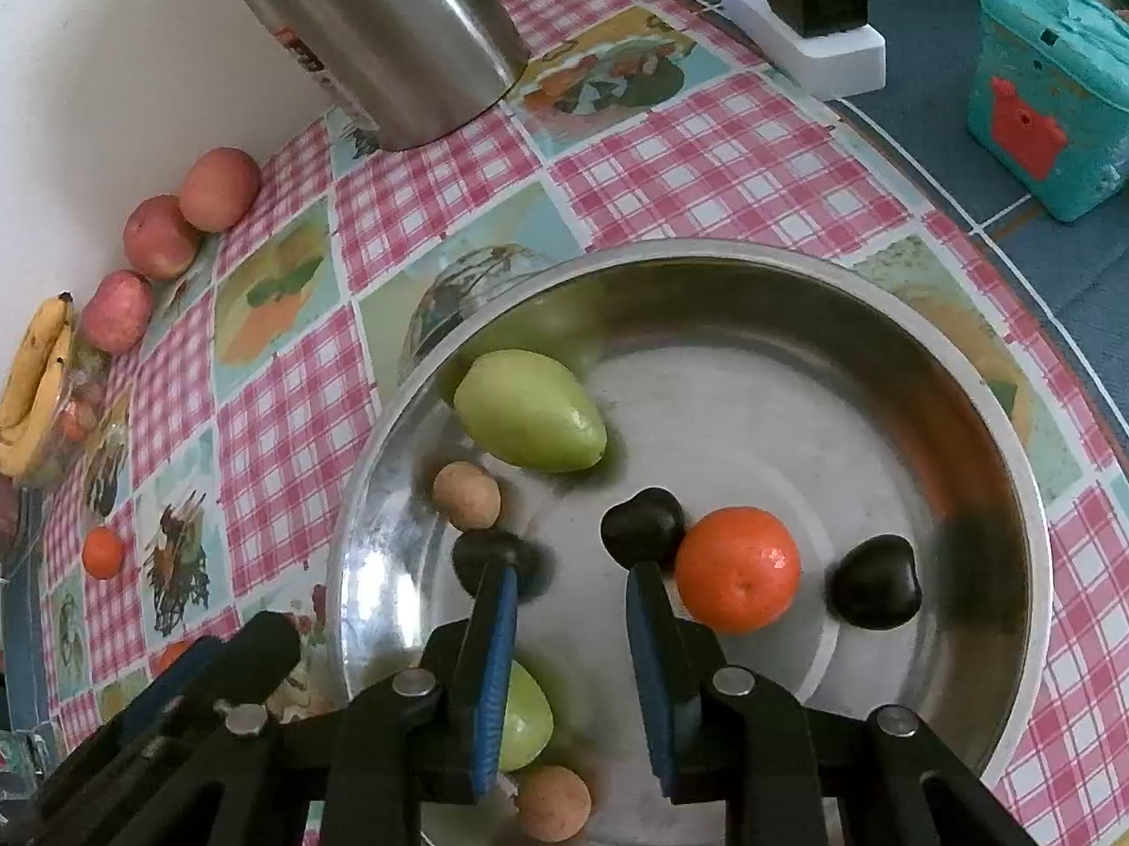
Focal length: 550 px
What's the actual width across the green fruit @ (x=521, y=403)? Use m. 0.035 metres
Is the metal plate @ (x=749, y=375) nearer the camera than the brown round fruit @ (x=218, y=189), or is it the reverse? The metal plate
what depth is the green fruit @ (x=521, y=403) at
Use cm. 17.0 centimetres
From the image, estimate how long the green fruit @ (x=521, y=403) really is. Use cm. 5.1 centimetres
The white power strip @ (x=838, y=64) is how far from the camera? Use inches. 7.2 inches
